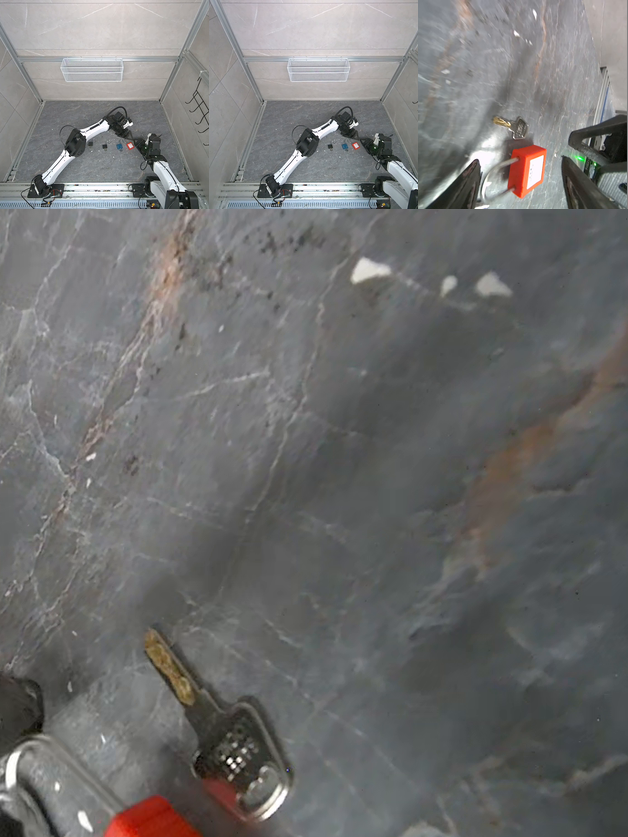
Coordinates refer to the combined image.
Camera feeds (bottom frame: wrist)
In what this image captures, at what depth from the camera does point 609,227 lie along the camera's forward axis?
0.131m

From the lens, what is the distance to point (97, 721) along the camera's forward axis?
0.552 feet

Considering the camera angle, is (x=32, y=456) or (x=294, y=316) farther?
(x=32, y=456)

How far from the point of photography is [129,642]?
0.166 meters

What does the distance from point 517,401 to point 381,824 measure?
79 millimetres

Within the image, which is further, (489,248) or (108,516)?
(108,516)

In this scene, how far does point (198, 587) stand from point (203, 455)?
32mm

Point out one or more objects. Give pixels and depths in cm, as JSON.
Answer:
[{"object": "key", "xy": [226, 732], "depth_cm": 14.9}]

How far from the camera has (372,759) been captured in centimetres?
13.5

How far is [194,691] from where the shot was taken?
155 millimetres

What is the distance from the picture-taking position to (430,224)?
0.472 feet

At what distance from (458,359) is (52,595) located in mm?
124

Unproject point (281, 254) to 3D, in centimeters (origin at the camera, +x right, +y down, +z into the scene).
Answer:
(-1.0, -5.8, 15.8)

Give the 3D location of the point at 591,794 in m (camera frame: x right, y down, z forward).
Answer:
(0.043, 0.043, 0.121)

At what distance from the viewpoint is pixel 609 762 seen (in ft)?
0.395

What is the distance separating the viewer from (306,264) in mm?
155

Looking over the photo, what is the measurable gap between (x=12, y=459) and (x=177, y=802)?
0.123 metres
